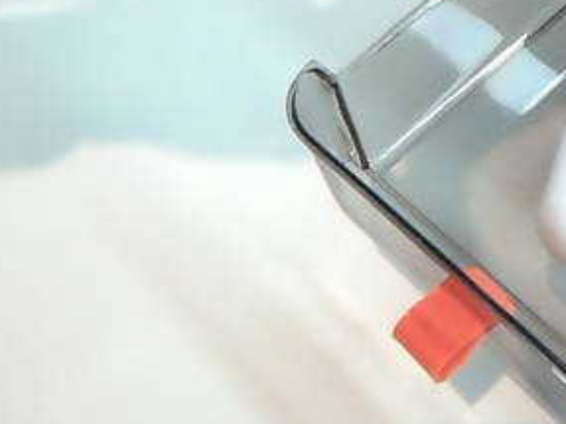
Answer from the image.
In camera coordinates, the surface at (257, 363) has a depth of 290 millimeters.
The drawer seen at (415, 75) has a depth from the camera of 234 millimeters.
The surface at (334, 304) lies at roughly 293 millimeters from the camera.
Looking through the camera, the surface at (563, 68) is about 316 millimeters away.
The distance from the camera to the surface at (70, 415) is 299 millimeters.
The z-distance from the camera to the surface at (448, 186) is 304 millimeters.
Of the surface at (135, 95) and the surface at (448, 202), the one with the larger depth is the surface at (135, 95).
